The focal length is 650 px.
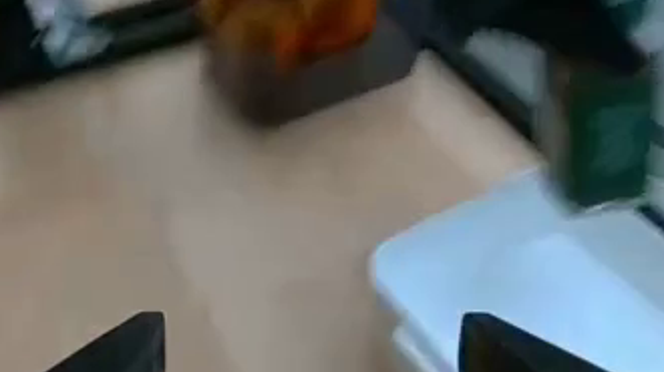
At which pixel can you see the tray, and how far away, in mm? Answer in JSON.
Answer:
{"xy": [570, 290], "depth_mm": 450}

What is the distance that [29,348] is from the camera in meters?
0.403

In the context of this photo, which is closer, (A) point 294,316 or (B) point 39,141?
(A) point 294,316

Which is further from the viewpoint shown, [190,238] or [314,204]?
[314,204]

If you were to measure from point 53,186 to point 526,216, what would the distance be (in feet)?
1.170

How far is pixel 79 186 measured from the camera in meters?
0.508

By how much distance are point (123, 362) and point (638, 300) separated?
0.434 metres

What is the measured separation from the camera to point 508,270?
0.456m

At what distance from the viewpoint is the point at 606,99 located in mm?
303

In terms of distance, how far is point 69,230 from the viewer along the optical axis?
1.558 ft

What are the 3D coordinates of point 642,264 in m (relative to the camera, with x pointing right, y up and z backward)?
(0.197, -0.051, -0.443)

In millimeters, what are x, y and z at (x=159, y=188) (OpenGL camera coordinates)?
(-139, -2, -512)

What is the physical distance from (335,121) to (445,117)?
3.77 inches

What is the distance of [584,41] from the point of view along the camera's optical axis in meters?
0.276

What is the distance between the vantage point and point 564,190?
0.333 meters

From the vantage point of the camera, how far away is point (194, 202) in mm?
502

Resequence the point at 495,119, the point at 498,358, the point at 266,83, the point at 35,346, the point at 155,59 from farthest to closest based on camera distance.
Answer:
the point at 155,59
the point at 495,119
the point at 266,83
the point at 35,346
the point at 498,358

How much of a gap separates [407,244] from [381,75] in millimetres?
252
